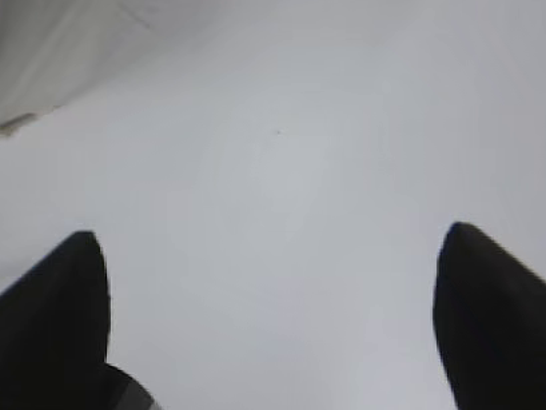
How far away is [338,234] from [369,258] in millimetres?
18

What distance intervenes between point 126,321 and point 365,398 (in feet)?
0.391

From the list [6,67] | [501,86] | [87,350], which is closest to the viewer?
[87,350]

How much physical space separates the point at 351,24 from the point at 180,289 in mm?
146

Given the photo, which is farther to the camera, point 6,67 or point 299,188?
point 299,188

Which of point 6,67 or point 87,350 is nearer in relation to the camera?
point 87,350

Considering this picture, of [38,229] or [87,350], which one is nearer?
[87,350]

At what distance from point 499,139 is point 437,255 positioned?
6.0 centimetres

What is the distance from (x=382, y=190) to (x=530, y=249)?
0.073 metres

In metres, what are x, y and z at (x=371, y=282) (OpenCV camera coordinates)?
(0.046, 0.036, 0.310)

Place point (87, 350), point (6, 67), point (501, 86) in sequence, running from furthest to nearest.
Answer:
point (501, 86)
point (6, 67)
point (87, 350)

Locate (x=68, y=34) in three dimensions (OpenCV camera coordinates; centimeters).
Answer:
(-8.3, -6.9, 26.2)

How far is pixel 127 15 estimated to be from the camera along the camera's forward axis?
0.942 feet

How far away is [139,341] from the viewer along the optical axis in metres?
0.320

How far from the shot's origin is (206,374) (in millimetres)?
322

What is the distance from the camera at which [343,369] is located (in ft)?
1.048

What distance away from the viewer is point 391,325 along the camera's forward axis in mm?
314

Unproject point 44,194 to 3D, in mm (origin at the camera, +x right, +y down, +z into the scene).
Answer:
(-106, -5, 306)

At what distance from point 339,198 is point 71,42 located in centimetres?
13.6

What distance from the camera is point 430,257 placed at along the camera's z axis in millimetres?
306

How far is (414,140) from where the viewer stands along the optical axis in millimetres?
295

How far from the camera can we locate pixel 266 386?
32.3 centimetres

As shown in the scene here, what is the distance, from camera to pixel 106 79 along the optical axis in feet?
0.964
